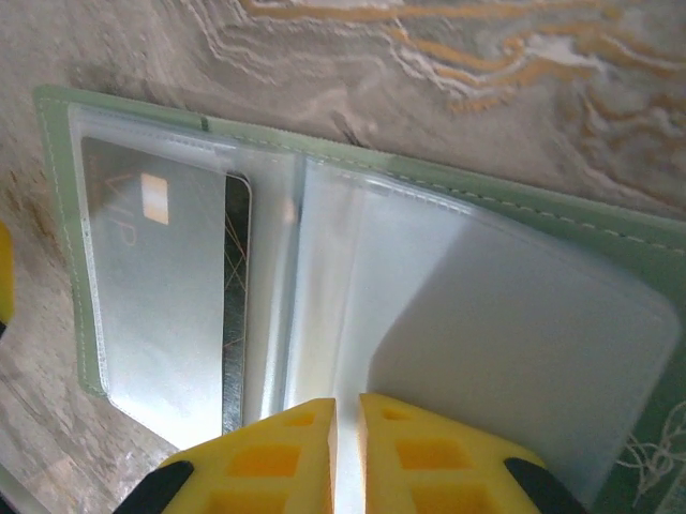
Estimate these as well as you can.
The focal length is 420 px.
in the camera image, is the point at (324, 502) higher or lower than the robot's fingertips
lower
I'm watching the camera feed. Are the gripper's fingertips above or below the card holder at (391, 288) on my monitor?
below
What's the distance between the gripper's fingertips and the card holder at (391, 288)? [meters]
0.032 m
